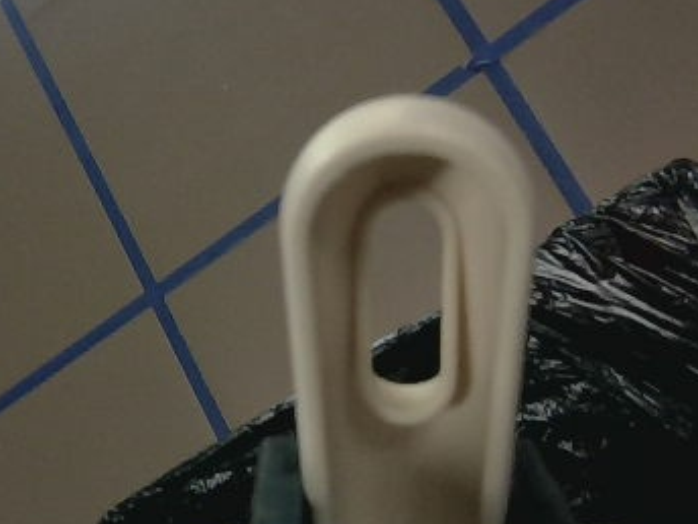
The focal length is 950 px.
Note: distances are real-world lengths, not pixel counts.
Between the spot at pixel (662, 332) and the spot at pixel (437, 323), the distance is 3.9 inches.
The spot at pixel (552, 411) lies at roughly 15.6 inches from the camera.
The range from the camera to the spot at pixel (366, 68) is 20.7 inches.
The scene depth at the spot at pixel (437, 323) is 16.6 inches.
